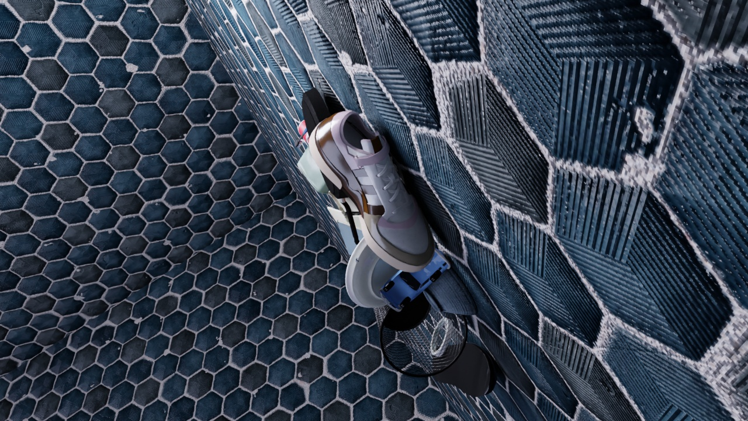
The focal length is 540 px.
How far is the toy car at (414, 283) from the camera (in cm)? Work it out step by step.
Edge pixels: (386, 302), (443, 255)
Physical size across the line of sight ≈ 13.4 cm
Apparent size = √((443 - 386)² + (302 - 255)²) = 74 px
Distance from the camera = focal length × physical size / apparent size = 540 × 13.4 / 74 = 97.8 cm
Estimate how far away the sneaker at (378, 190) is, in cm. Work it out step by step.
Edge pixels: (327, 117), (424, 267)
Physical size across the line of sight ≈ 28.4 cm
Apparent size = √((424 - 327)² + (267 - 117)²) = 179 px
Distance from the camera = focal length × physical size / apparent size = 540 × 28.4 / 179 = 85.7 cm
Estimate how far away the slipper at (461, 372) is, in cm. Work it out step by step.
Edge pixels: (440, 382), (477, 345)
Physical size across the line of sight ≈ 11.7 cm
Apparent size = √((477 - 440)² + (382 - 345)²) = 52 px
Distance from the camera = focal length × physical size / apparent size = 540 × 11.7 / 52 = 121.5 cm
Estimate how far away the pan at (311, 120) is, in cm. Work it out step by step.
Edge pixels: (323, 97), (354, 242)
Physical size across the line of sight ≈ 30.4 cm
Apparent size = √((354 - 323)² + (242 - 97)²) = 148 px
Distance from the camera = focal length × physical size / apparent size = 540 × 30.4 / 148 = 110.9 cm
